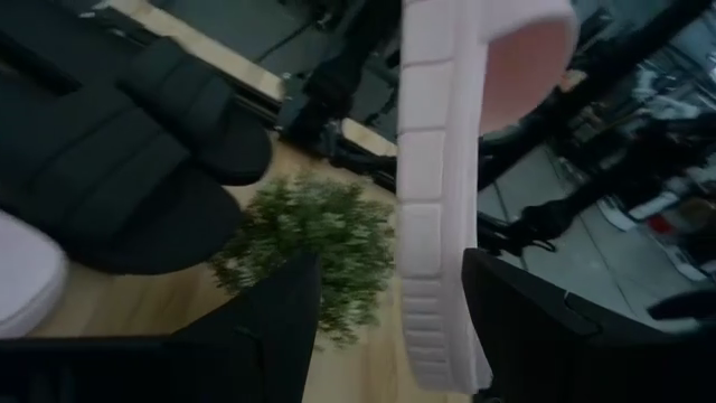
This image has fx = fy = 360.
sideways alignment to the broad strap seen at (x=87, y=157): Left 7 in
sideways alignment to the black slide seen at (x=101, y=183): Left 7 in
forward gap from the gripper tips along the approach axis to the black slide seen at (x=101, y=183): 5 in
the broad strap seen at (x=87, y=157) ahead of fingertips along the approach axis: 5 in
